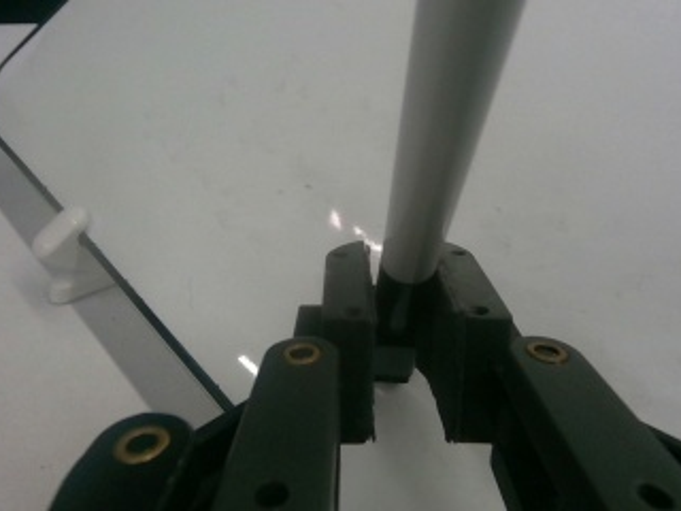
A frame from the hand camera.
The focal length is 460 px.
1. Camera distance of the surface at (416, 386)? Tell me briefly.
The camera sees the surface at (416, 386) at a depth of 94 mm.
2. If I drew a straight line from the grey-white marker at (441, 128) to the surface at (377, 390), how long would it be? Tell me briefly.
From the grey-white marker at (441, 128) to the surface at (377, 390) it is 57 mm.
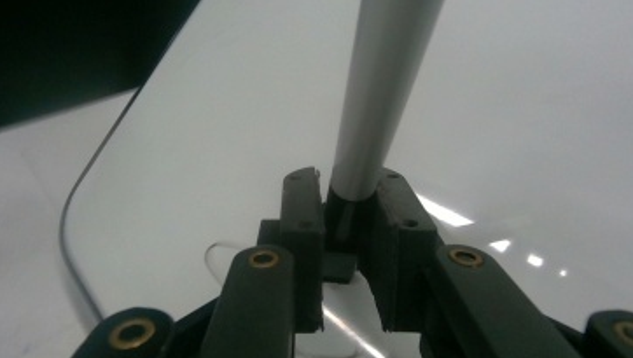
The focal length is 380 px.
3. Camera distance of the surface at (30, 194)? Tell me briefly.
The camera sees the surface at (30, 194) at a depth of 271 mm.
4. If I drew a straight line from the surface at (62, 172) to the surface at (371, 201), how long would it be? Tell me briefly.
From the surface at (62, 172) to the surface at (371, 201) it is 294 mm.
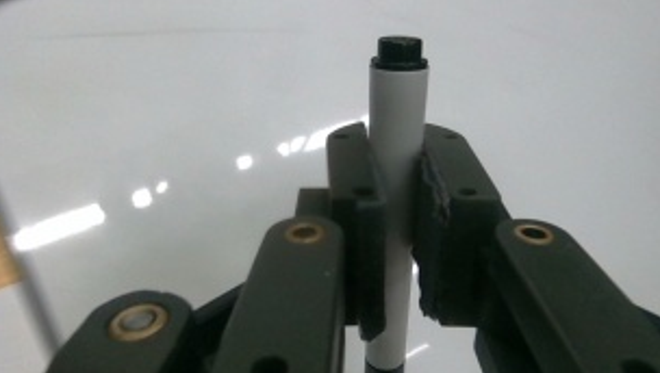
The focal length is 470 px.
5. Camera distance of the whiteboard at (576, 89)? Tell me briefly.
The camera sees the whiteboard at (576, 89) at a depth of 241 mm.
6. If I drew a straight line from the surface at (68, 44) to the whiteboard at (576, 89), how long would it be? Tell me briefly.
From the surface at (68, 44) to the whiteboard at (576, 89) it is 229 mm.
